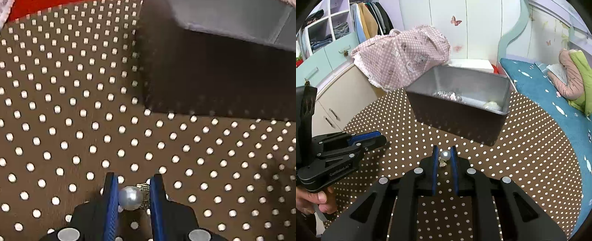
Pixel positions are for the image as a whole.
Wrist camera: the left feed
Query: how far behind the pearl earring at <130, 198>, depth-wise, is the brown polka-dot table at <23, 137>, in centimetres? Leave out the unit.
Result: 2.5
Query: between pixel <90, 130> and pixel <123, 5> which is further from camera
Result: pixel <123, 5>
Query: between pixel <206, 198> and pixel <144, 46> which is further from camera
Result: pixel <144, 46>
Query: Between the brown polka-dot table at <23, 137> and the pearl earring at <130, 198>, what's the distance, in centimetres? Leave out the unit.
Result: 7.3
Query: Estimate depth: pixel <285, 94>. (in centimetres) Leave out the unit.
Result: 19.1
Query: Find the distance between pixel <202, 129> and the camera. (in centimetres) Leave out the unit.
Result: 19.0
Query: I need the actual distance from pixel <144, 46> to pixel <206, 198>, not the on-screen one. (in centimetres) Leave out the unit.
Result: 11.6
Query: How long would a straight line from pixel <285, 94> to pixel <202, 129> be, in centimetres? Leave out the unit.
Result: 7.0
